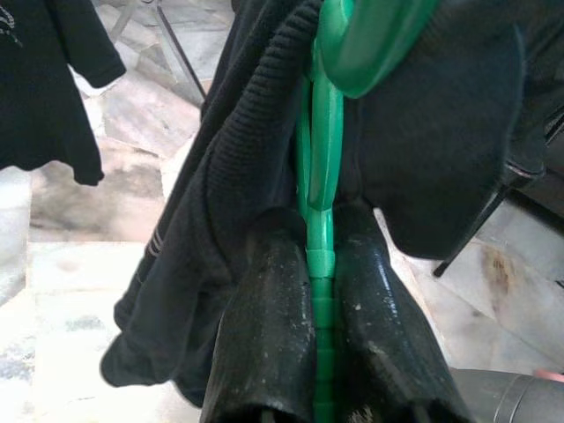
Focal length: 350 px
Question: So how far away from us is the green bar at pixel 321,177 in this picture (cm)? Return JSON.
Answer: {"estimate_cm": 8.3}

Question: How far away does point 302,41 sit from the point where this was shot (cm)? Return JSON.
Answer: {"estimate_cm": 7.4}

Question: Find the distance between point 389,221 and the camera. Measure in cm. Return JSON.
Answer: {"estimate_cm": 11.8}

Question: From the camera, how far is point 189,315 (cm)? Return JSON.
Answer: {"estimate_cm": 14.5}

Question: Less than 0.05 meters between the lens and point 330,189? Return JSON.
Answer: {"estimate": false}

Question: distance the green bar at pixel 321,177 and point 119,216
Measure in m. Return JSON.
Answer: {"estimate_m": 0.895}

